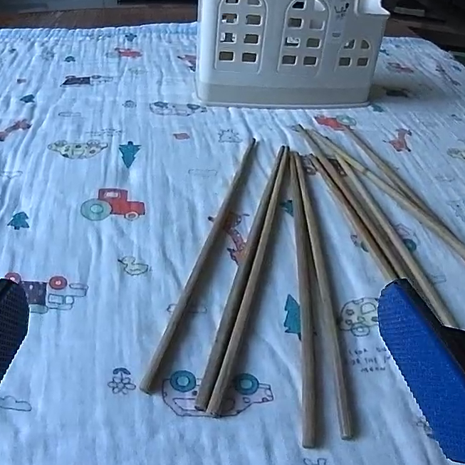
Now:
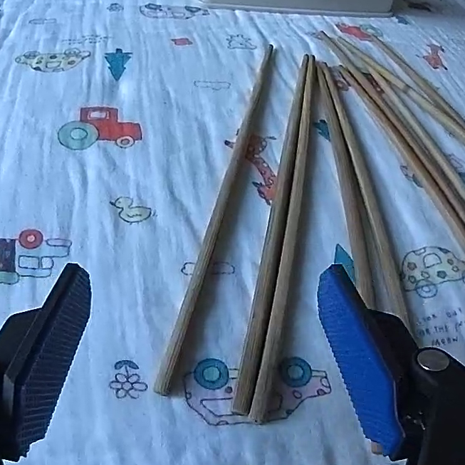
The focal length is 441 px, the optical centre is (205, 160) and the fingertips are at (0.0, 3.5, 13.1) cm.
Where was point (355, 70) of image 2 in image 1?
[323, 158]
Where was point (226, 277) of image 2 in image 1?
[199, 315]
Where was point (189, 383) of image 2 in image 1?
[166, 386]
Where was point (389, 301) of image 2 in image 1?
[327, 338]
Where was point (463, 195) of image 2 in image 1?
[405, 258]
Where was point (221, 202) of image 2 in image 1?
[200, 262]
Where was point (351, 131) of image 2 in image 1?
[311, 208]
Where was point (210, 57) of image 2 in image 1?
[203, 149]
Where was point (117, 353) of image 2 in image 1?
[115, 363]
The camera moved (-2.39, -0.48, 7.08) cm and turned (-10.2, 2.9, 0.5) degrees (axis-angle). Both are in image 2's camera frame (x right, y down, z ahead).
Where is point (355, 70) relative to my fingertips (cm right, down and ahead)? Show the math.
Same point in image 1: (323, 158)
Lens distortion: too large to triangulate
Estimated depth ~ 28.8 cm
Right of the camera ~ 10.4 cm
Down from the camera ~ -6.2 cm
From the fingertips = (right, down, depth) - fingertips = (10.4, -6.2, 28.8) - (0.0, 3.5, 13.1) = (10.4, -9.7, 15.7) cm
Between the fingers? no
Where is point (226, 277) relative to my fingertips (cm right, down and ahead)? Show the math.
Same point in image 1: (199, 315)
Lens distortion: small
Without the rotation = (199, 315) rotated by (10.2, -2.9, -0.5) degrees = (178, 231)
Disparity in x = 178 - 226 = -48 px
Pixels from centre = 178 - 205 = -27 px
Depth = (focal length * move right - pixels from centre * move ahead) / disparity = (441 * (-2.39) - (-27) * 7.08) / (-48) = (-1053.99 - (-191.16)) / (-48) = -862.83 / (-48) = 18.0 cm
Right of the camera = (x - centre x) * depth / focal length = (226 - 205) * 18.0 / 441 = 0.9 cm
Down from the camera = (y - centre y) * depth / focal length = (277 - 160) * 18.0 / 441 = 4.8 cm
From the fingertips = (right, down, depth) - fingertips = (0.9, 4.8, 18.0) - (0.0, 3.5, 13.1) = (0.9, 1.3, 4.9) cm
Between the fingers? no
